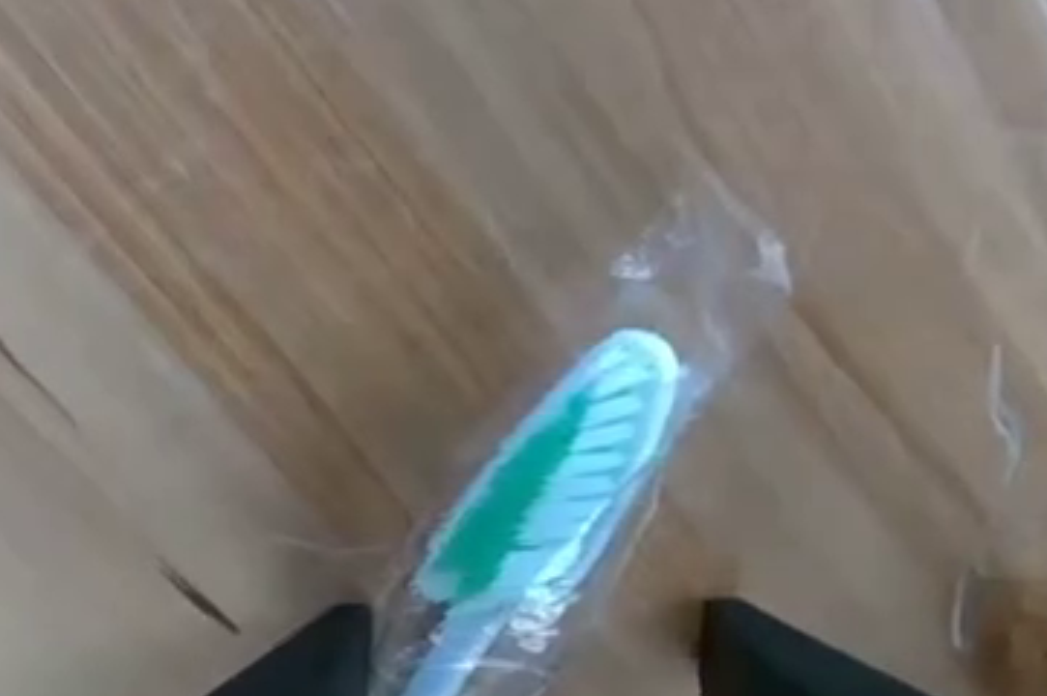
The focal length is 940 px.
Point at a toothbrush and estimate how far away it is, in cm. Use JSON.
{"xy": [520, 540], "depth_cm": 9.4}
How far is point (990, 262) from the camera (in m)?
0.084
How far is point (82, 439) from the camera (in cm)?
9.1
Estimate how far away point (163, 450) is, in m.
0.091
